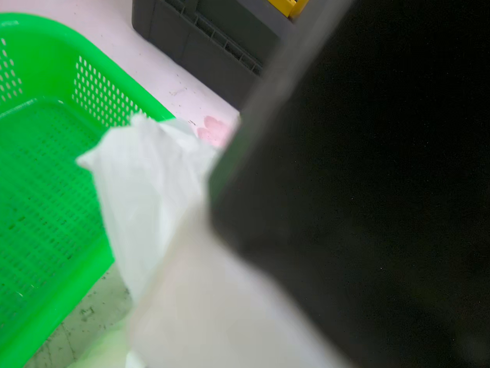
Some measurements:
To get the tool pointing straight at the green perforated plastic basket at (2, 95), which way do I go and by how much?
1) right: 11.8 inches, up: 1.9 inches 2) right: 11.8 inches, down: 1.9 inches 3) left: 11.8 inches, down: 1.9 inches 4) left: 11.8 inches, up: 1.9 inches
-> 4) left: 11.8 inches, up: 1.9 inches
